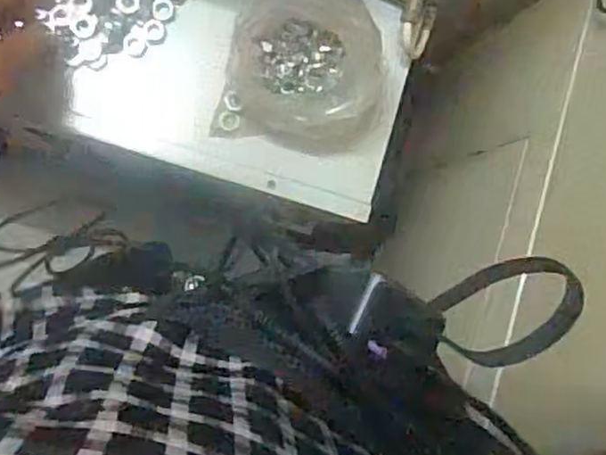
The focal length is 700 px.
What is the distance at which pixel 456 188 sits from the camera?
966 mm

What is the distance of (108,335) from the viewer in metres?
0.319

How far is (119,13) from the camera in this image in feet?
1.680

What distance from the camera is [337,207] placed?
55.4 centimetres

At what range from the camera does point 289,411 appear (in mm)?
315

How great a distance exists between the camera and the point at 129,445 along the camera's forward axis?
21.3cm

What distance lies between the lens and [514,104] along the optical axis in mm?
905

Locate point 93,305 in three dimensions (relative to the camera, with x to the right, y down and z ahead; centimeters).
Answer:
(-11.8, 4.3, 38.6)

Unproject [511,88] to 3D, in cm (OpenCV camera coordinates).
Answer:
(26.9, -18.2, 91.2)

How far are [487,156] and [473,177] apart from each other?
0.034m

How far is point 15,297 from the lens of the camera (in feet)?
1.301

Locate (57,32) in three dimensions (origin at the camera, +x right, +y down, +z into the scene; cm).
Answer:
(-18.0, -14.3, 49.3)

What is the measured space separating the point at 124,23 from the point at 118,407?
1.176ft

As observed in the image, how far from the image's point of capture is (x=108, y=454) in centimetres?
20.5
